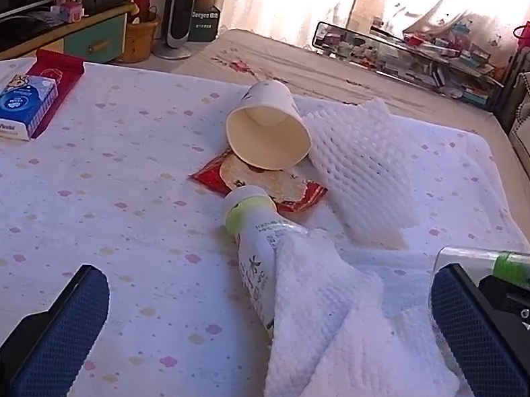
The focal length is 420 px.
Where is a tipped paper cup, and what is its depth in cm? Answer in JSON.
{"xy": [269, 134], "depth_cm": 38.2}
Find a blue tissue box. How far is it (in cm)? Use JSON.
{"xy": [23, 105], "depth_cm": 35.1}
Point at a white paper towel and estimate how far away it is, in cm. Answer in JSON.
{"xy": [350, 369], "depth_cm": 18.1}
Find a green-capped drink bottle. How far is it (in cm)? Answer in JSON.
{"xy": [258, 247], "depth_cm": 25.6}
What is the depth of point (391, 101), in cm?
210.1
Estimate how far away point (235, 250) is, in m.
0.307
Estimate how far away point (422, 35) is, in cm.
260.4
